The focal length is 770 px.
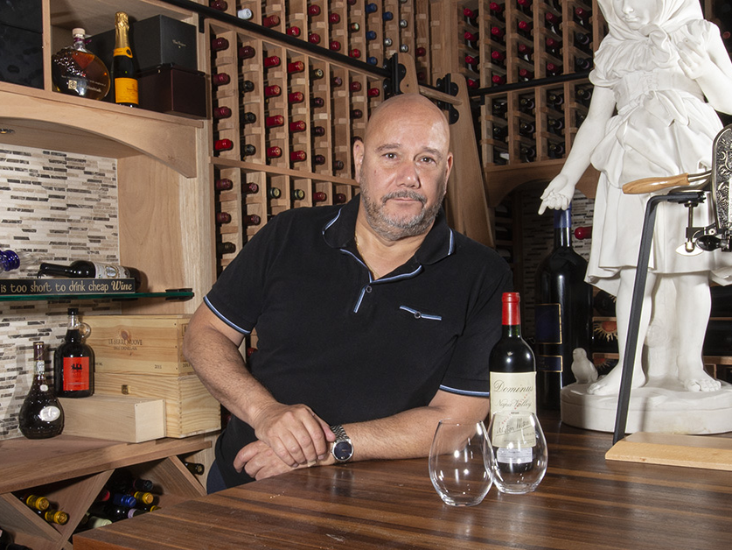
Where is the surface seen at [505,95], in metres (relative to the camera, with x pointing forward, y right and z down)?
(3.69, 0.67, -0.86)

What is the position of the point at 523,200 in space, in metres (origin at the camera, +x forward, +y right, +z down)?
(4.01, 0.82, -0.38)

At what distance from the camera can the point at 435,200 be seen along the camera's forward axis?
169 cm

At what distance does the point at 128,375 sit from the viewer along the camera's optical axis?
2.37m

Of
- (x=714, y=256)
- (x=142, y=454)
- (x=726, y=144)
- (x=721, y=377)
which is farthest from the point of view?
(x=142, y=454)

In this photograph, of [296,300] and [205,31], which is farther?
[205,31]

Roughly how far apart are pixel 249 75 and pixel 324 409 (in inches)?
59.2

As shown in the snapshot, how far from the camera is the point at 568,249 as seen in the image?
6.82ft

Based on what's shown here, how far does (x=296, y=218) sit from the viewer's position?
1784mm

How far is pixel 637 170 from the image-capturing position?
5.12 feet

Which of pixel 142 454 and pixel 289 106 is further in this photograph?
pixel 289 106

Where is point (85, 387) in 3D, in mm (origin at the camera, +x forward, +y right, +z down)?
(2374, -860, 344)

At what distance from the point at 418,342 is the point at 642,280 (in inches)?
19.3

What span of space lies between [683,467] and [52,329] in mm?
1958

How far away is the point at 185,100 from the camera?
2390mm

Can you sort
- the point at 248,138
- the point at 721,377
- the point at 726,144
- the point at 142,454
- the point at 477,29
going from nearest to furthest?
the point at 726,144, the point at 721,377, the point at 142,454, the point at 248,138, the point at 477,29

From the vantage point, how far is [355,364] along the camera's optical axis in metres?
1.62

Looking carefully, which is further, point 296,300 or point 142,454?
point 142,454

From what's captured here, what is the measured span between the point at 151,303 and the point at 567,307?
1.36 metres

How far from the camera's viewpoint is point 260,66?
2722 millimetres

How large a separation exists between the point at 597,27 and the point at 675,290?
7.00ft

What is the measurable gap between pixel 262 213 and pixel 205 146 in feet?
1.05

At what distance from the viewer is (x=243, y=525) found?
2.95ft
